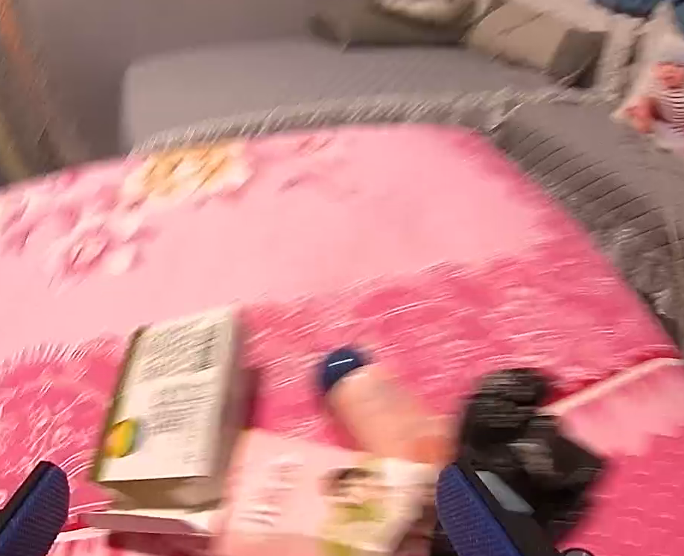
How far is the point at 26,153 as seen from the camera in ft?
3.433

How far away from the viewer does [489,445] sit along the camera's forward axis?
185mm

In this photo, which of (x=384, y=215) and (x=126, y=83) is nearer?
(x=384, y=215)

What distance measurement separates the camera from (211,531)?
0.511 ft

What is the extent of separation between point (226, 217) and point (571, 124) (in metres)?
0.999

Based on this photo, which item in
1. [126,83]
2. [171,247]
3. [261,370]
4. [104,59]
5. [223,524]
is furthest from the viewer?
[104,59]

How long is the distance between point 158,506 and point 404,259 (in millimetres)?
229

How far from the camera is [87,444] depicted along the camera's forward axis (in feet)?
0.675

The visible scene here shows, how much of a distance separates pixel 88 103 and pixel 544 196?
1.709 metres

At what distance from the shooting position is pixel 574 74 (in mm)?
1332

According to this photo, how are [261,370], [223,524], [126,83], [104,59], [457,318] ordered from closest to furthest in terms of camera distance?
[223,524]
[261,370]
[457,318]
[126,83]
[104,59]

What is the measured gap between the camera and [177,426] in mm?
175

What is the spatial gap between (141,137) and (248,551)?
35.69 inches

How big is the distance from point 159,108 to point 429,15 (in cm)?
118.2

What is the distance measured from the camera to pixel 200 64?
1.367 m

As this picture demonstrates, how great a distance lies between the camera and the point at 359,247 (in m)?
0.337

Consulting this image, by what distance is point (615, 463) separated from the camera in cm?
19.7

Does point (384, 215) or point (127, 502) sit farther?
point (384, 215)

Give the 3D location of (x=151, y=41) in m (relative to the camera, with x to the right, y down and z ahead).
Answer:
(-0.680, -0.943, 1.496)

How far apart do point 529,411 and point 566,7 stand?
1807 millimetres

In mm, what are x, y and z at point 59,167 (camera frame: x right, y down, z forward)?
(-805, -353, 1136)

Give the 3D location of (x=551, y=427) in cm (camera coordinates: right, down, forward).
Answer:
(9.7, 6.2, 18.3)

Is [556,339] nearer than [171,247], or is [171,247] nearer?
[556,339]
